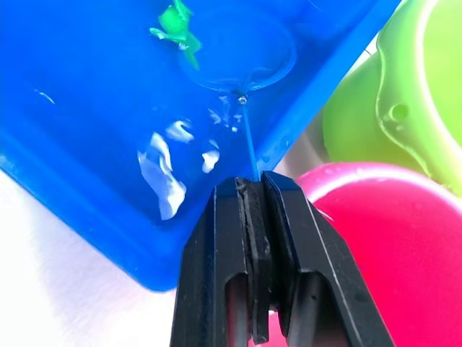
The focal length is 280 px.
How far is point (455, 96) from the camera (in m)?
0.177
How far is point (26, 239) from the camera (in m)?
0.155
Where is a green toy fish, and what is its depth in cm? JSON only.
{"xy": [174, 19], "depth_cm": 18.0}
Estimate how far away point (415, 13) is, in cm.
12.3
